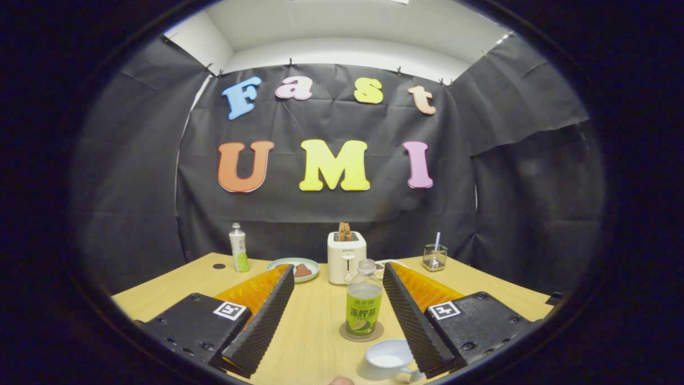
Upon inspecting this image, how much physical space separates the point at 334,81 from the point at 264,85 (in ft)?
1.405

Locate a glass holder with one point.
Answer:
[434, 257]

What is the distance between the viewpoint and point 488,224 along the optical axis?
0.785 metres

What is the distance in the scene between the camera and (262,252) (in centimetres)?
72.7

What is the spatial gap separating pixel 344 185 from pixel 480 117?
3.270 ft

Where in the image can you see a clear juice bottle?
(364,304)

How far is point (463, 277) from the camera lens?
0.427m

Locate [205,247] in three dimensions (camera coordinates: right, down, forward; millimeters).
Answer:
(-701, 318, 677)

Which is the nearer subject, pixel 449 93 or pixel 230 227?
pixel 230 227

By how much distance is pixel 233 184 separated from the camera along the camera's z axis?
2.444ft

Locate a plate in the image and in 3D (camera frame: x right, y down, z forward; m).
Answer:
(315, 271), at (-0.094, 0.318, 0.568)

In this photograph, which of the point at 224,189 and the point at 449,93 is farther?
the point at 449,93

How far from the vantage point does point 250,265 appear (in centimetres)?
57.7

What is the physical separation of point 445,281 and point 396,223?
0.438m

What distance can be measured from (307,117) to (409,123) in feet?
1.876

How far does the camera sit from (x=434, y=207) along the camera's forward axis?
0.876 meters

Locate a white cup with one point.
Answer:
[389,360]

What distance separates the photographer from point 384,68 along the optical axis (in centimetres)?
97.3

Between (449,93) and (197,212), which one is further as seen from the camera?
(449,93)

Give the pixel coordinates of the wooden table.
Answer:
(314, 336)

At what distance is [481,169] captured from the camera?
84.4cm

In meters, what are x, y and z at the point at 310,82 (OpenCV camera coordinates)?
(-0.189, -0.755, 0.874)

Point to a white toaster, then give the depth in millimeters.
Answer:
(346, 256), 487 millimeters
